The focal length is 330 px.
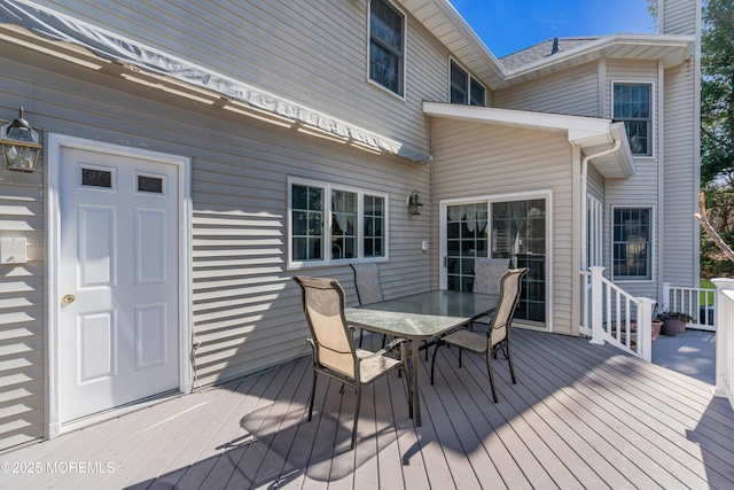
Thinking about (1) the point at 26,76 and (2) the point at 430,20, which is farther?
(2) the point at 430,20

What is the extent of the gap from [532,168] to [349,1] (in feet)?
12.1

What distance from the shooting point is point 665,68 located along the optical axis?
728 centimetres

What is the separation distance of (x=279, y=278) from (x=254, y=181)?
115 cm

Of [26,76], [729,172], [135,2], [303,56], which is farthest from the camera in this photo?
[729,172]

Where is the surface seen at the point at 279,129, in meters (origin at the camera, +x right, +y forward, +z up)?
(-1.04, 3.90, 1.37)

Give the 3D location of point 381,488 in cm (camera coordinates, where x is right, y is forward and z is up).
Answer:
(8, 191, -141)

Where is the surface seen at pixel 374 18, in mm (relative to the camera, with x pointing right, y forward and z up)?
(119, 5262, 3616)

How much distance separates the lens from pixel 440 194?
626 cm

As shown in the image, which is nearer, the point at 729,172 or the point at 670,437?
the point at 670,437

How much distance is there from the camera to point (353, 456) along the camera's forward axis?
7.23ft

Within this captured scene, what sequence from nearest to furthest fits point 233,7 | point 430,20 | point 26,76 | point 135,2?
point 26,76 < point 135,2 < point 233,7 < point 430,20

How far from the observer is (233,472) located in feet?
6.77

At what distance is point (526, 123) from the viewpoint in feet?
15.8

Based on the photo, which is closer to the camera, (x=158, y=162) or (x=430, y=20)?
(x=158, y=162)

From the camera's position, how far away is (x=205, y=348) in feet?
10.7

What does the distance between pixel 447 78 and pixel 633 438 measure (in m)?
6.59

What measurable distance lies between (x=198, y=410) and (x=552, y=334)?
4714 millimetres

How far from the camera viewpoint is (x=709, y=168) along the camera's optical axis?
9945 millimetres

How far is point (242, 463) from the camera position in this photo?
2.15m

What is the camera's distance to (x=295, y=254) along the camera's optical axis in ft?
13.5

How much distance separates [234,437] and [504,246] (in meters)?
4.67

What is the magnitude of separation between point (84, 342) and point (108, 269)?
0.59 metres
